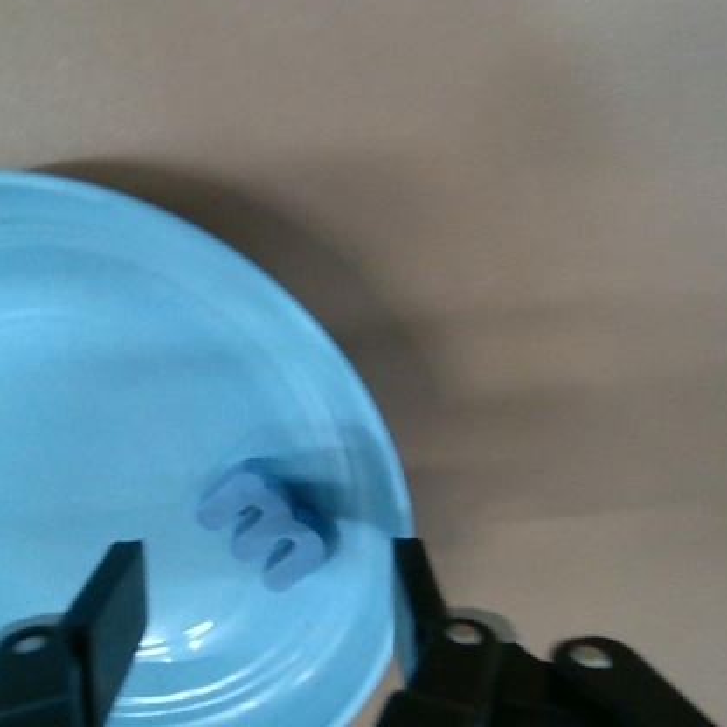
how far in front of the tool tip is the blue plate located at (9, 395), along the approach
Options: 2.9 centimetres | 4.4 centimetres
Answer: 2.9 centimetres
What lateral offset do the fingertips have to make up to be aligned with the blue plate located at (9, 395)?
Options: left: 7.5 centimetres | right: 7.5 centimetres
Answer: left: 7.5 centimetres
